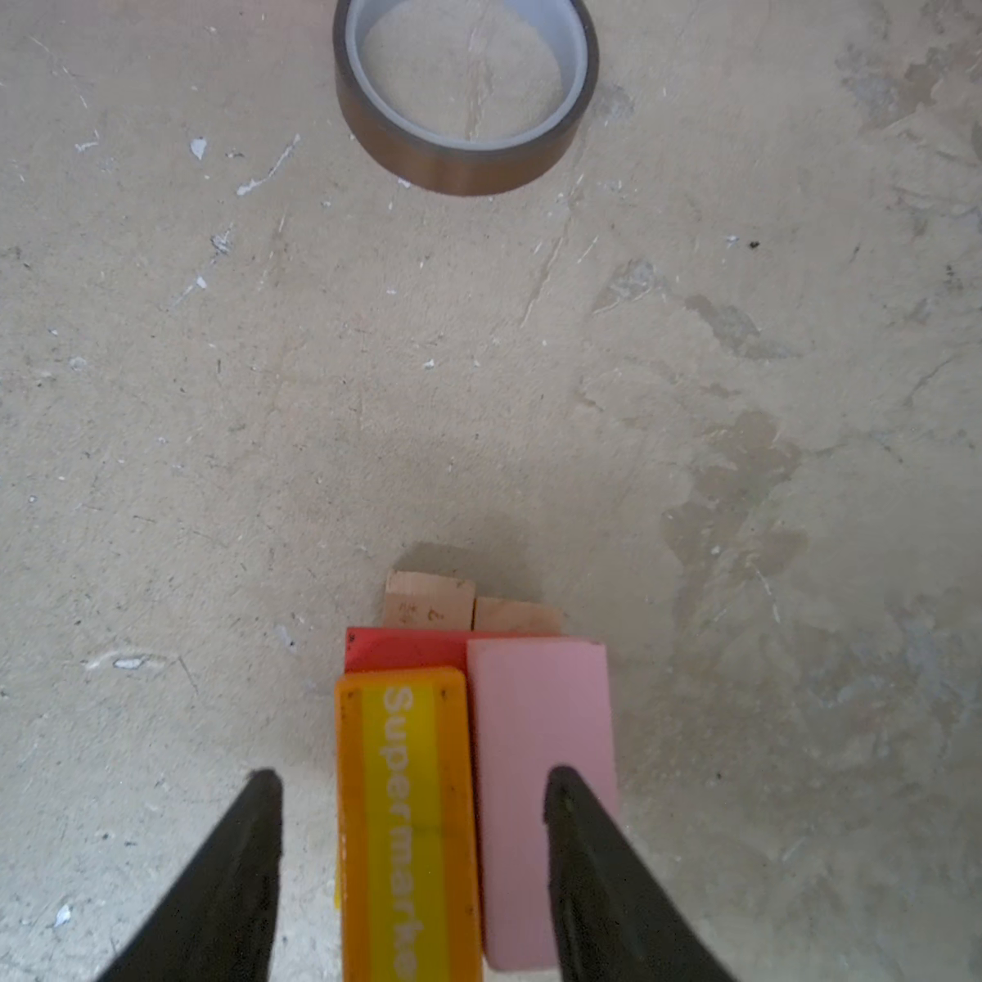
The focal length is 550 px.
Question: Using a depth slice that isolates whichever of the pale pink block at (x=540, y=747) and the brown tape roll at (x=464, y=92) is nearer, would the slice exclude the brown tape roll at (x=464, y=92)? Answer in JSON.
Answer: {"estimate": "yes"}

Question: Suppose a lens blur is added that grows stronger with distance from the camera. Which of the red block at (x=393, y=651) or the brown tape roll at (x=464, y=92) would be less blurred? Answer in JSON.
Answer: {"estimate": "the red block"}

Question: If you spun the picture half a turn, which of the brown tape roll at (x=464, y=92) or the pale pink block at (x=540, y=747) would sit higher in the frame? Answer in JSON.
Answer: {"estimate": "the pale pink block"}

